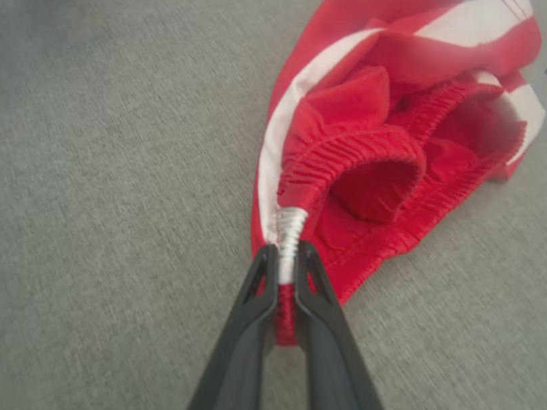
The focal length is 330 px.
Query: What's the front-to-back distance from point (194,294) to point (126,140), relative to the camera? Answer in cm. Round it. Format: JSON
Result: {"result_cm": 3}
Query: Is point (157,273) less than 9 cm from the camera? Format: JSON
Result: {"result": false}
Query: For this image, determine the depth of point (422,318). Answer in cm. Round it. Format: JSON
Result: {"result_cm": 15}
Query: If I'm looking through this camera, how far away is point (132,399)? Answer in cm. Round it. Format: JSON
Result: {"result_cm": 13}
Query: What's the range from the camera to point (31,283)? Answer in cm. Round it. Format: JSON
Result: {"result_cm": 14}
